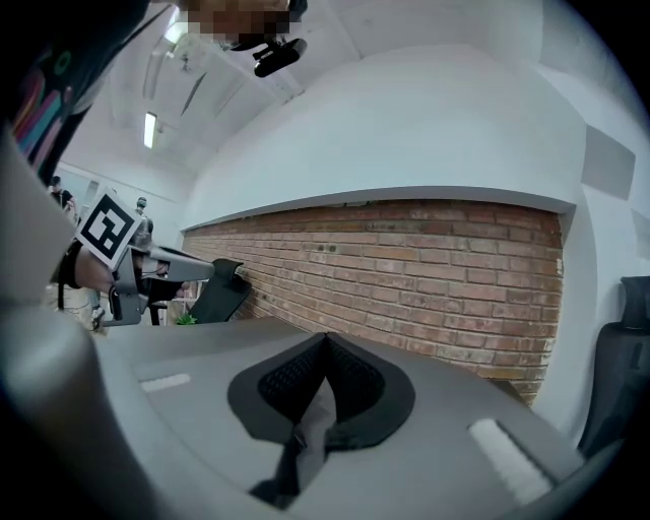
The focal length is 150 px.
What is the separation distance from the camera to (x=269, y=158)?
3.329 ft

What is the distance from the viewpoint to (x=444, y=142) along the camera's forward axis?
0.405m

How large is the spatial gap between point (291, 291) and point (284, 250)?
0.263 metres

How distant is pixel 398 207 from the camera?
61.0 cm

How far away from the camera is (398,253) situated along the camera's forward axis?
582mm

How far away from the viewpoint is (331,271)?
727mm

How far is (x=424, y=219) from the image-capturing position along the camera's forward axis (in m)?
0.546

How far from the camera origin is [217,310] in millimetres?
864

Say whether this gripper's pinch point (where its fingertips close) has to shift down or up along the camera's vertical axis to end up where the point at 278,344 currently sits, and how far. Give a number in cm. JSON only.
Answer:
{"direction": "down", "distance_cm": 29.4}

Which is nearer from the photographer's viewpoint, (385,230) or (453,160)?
(453,160)

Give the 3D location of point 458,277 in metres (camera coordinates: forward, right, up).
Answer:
(0.447, 0.477, -0.077)

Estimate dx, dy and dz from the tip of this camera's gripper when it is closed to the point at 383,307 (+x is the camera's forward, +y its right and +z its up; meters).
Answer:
(0.466, 0.235, -0.151)

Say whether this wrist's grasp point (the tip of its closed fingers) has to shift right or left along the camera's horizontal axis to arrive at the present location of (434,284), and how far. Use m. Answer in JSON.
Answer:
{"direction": "right", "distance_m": 0.404}

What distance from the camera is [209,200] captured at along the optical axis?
1.720 m

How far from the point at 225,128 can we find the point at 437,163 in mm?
3294

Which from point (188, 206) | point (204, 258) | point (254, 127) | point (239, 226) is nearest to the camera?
point (239, 226)

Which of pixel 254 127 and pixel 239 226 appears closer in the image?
pixel 239 226

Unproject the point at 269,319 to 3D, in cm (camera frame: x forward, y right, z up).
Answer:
(79.3, -32.0, -35.5)

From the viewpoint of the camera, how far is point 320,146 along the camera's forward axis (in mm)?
735

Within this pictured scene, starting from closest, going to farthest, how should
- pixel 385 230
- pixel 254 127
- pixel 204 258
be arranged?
pixel 385 230 → pixel 254 127 → pixel 204 258

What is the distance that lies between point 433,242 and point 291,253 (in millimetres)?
719

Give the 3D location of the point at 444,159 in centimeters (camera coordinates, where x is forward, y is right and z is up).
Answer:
(40.5, 41.7, 34.2)

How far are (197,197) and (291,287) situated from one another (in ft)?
10.292

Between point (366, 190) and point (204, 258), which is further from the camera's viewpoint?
point (204, 258)

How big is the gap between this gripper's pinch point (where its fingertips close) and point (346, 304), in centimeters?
57.9

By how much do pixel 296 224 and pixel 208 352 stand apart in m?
0.766

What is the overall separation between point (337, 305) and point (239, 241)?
1091mm
